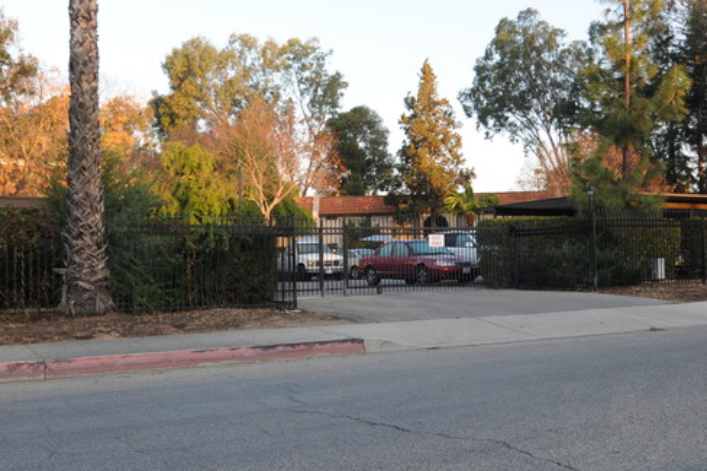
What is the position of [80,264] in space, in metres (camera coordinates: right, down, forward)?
(-4.42, 0.47, 13.07)

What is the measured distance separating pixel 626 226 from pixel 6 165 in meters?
28.1

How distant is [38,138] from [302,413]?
31.9 m

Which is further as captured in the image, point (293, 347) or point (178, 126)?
point (178, 126)

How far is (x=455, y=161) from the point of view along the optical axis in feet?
199

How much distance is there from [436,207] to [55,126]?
98.6 ft

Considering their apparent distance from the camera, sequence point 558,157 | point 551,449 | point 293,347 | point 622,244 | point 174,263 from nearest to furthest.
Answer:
point 551,449, point 293,347, point 174,263, point 622,244, point 558,157

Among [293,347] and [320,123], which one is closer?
[293,347]

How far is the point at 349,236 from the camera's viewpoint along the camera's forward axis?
22005 millimetres

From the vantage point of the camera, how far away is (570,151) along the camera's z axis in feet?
78.4

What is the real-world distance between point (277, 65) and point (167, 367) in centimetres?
5714

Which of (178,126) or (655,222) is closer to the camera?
(655,222)

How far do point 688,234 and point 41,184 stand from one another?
661 inches

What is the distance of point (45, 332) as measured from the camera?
12095 millimetres

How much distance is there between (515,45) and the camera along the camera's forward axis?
184 feet

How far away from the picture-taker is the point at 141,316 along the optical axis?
13760 millimetres

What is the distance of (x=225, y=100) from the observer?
64.6 meters

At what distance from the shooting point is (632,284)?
844 inches

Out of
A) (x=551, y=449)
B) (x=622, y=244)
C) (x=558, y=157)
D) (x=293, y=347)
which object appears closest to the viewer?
(x=551, y=449)

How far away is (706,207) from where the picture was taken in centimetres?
3029

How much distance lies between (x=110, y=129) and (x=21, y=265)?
1137 inches

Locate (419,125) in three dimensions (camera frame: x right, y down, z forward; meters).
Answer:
(4.77, -8.01, 59.71)

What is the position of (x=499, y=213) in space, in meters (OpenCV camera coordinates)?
(6.48, -0.97, 36.86)
